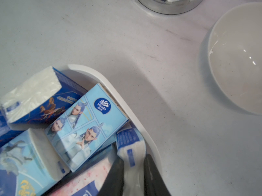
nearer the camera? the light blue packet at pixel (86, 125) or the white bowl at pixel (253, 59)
The light blue packet
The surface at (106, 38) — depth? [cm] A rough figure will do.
19cm
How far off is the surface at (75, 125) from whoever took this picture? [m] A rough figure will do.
0.11m
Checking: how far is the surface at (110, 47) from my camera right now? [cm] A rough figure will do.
19cm
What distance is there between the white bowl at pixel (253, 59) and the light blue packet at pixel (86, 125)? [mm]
275mm
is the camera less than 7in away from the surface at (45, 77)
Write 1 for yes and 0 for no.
1
